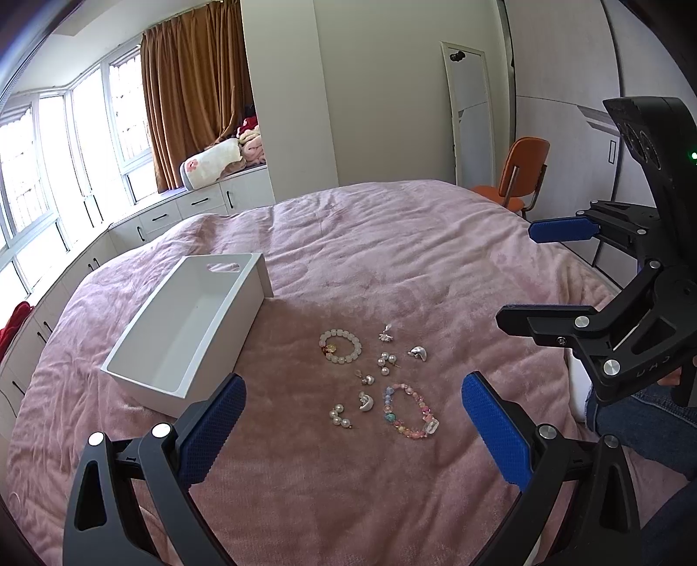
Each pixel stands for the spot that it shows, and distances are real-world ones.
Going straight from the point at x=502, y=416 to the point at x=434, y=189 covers 929 mm.
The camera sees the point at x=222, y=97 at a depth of 1426 mm.
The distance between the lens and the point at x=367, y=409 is 327 mm.
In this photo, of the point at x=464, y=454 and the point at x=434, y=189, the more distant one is the point at x=434, y=189.
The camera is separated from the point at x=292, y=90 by 1049 mm.
